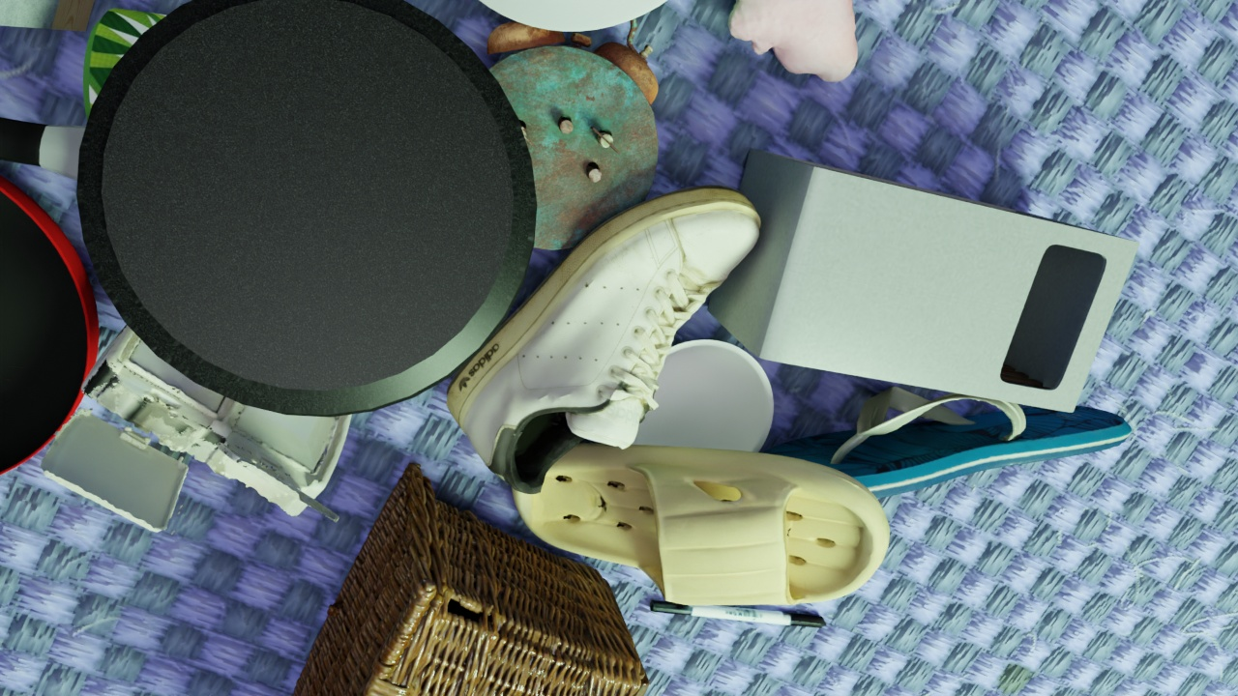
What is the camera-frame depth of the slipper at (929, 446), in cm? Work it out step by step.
Edge pixels: (769, 451), (1129, 427)
Real span parallel to the image plane ~ 25.9 cm
Span in the image = sqrt((1129 - 769)**2 + (451 - 427)**2) = 361 px
Focal length ~ 890 px
Depth = focal length * real span / span in the image = 890 * 25.9 / 361 = 63.9 cm
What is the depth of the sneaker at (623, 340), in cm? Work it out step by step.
Edge pixels: (747, 200), (490, 470)
Real span parallel to the image plane ~ 23.1 cm
Span in the image = sqrt((747 - 490)**2 + (470 - 200)**2) = 373 px
Depth = focal length * real span / span in the image = 890 * 23.1 / 373 = 55.1 cm
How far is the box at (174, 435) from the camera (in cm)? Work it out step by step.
Edge pixels: (76, 415), (338, 519)
Real span parallel to the image plane ~ 16.0 cm
Span in the image = sqrt((338 - 76)**2 + (519 - 415)**2) = 282 px
Depth = focal length * real span / span in the image = 890 * 16.0 / 282 = 50.5 cm
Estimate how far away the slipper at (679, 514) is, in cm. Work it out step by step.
Edge pixels: (518, 511), (890, 533)
Real span parallel to the image plane ~ 24.1 cm
Span in the image = sqrt((890 - 518)**2 + (533 - 511)**2) = 373 px
Depth = focal length * real span / span in the image = 890 * 24.1 / 373 = 57.5 cm
